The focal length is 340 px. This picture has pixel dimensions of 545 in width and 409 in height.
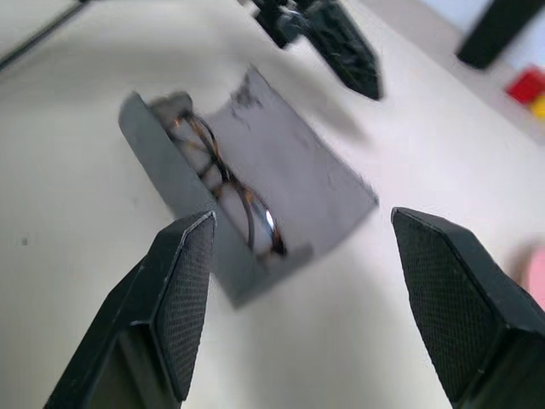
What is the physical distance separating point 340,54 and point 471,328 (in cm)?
23.6

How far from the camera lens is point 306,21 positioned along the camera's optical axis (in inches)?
9.65

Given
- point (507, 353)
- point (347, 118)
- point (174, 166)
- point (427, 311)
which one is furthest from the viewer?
point (347, 118)

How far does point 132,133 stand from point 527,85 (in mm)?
546

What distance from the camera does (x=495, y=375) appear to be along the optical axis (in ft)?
0.20

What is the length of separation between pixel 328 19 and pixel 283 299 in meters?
0.20

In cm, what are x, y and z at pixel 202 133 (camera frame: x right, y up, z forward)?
(-4.7, 5.1, 24.1)

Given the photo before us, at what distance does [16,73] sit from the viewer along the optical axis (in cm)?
24.2

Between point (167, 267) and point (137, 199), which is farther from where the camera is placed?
point (137, 199)

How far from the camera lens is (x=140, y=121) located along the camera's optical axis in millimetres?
211

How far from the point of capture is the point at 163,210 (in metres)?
0.21

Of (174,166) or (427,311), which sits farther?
(174,166)

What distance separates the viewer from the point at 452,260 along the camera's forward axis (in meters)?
0.07

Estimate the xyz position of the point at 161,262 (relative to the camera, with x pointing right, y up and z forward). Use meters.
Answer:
(-0.022, -0.012, 0.069)

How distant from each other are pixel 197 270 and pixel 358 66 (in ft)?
0.75

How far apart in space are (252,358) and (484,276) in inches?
5.21

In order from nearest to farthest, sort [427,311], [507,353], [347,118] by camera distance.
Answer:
[507,353] < [427,311] < [347,118]

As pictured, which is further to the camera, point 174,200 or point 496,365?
point 174,200

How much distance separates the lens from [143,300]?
2.40 inches

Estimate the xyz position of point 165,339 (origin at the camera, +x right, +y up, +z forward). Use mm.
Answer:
(-19, -25, 62)

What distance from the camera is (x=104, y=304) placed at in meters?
0.06

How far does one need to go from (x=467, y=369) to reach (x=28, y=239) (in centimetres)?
20.2

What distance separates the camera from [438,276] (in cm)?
7.5
